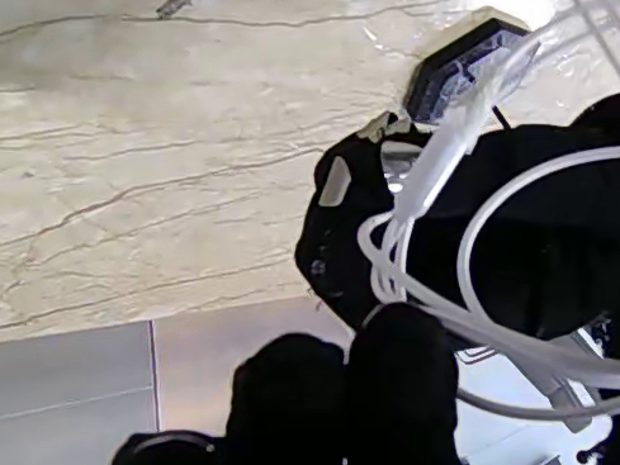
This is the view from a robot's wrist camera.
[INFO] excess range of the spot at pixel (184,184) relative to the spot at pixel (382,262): 0.272 m
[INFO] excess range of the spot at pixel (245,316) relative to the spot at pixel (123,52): 0.352 m
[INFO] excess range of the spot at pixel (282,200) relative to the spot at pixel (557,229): 0.322 m
